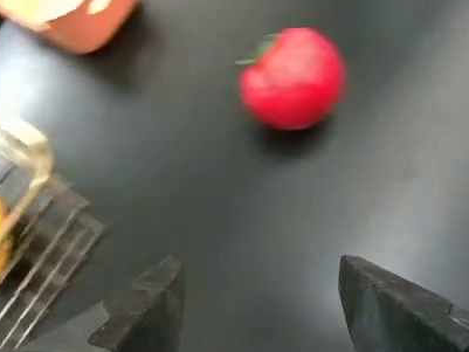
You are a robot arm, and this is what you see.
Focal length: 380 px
the red fruit seen at (291, 84) - width: 6.9 cm
camera depth of the red fruit seen at (291, 84): 24.5 cm
